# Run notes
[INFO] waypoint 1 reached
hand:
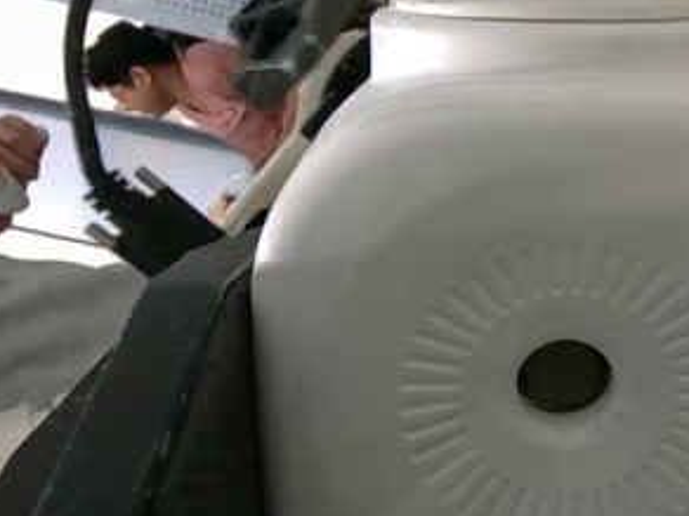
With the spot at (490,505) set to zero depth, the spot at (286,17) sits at 18.2 cm.
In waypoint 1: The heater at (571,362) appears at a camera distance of 8.3 cm.
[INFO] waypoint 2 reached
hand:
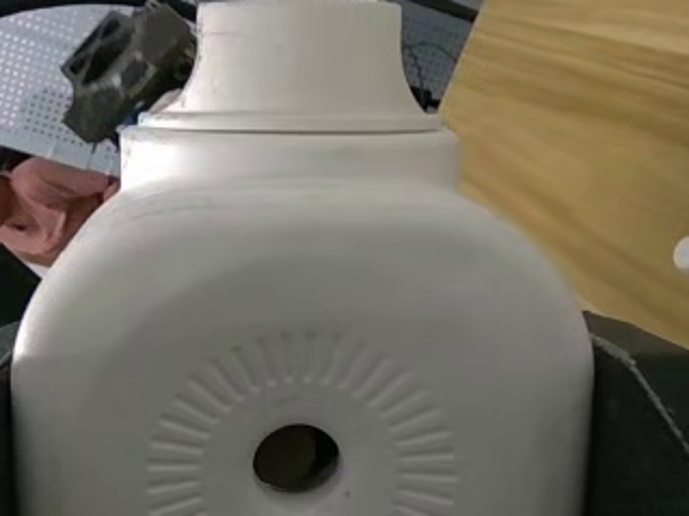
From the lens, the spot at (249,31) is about 8.2 cm away.
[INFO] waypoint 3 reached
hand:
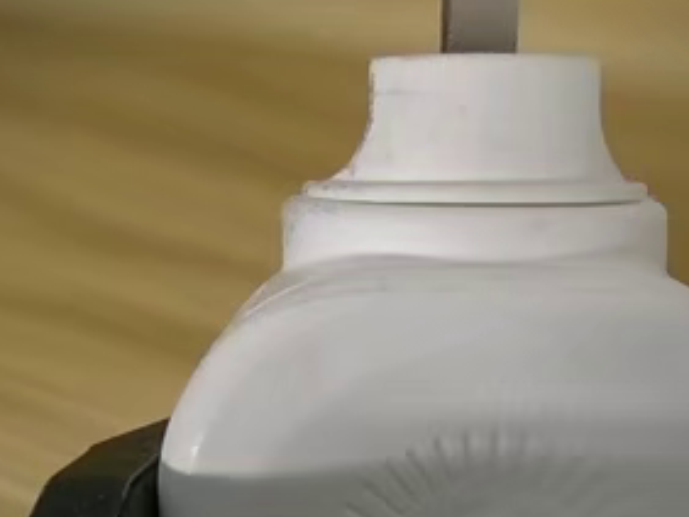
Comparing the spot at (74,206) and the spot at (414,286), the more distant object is the spot at (74,206).
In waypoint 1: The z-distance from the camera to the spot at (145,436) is 6.7 cm.
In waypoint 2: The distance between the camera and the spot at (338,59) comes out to 8.2 cm.
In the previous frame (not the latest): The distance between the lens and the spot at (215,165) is 8.1 cm.
